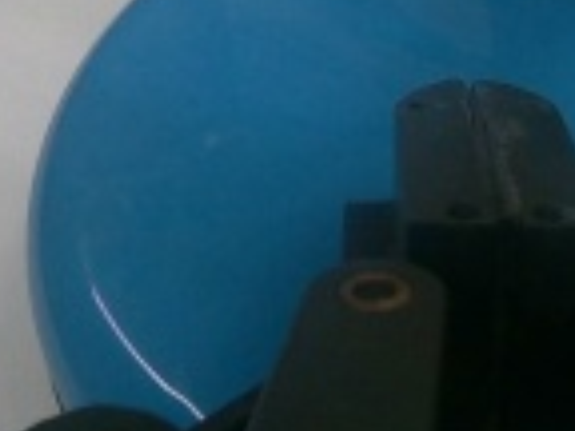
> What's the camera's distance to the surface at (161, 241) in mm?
120 mm
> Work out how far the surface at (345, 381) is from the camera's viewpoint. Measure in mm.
63 mm
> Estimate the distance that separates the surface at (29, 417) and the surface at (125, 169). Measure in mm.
40 mm
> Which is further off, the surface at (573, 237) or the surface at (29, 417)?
the surface at (29, 417)
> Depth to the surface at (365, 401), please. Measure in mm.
61 mm
